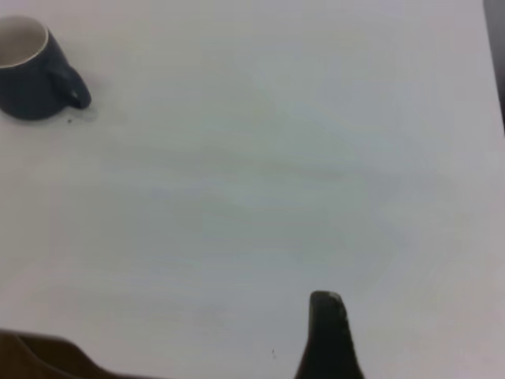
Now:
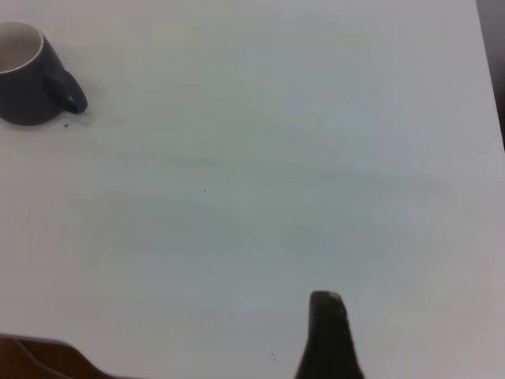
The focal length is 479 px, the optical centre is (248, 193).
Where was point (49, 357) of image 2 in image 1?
[49, 353]
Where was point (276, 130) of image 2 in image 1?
[280, 129]
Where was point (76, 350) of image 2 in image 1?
[78, 347]
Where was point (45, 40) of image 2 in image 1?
[50, 35]
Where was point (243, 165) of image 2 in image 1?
[246, 164]
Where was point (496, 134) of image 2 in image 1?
[500, 137]
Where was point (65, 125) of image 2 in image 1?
[68, 121]
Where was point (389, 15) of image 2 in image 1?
[394, 15]
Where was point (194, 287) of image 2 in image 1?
[195, 285]
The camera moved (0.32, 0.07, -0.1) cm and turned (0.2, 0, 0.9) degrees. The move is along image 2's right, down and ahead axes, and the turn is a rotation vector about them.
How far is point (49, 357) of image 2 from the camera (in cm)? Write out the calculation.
In image 1: (49, 353)
Lens distortion: small
Without the rotation = (49, 353) rotated by (-0.2, 0, -0.9) degrees = (51, 358)
Parallax in x = 51 − 49 = 2 px, too small to triangulate
Depth by eye ≈ 44.5 cm
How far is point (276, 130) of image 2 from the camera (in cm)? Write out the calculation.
In image 1: (280, 129)
Lens distortion: small
Without the rotation = (280, 129) rotated by (-0.2, 0, -0.9) degrees = (279, 130)
Parallax in x = 279 − 276 = 3 px, too small to triangulate
Depth by eye ≈ 56.8 cm
